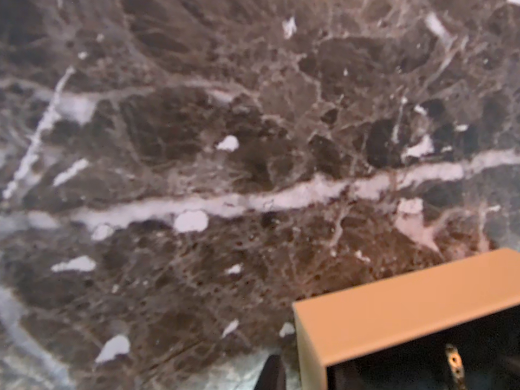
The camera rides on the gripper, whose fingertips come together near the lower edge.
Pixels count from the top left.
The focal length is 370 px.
In this wrist-cam shot, is the tan box at 355,321 right of the fingers?
(A) Yes
(B) No
=> A
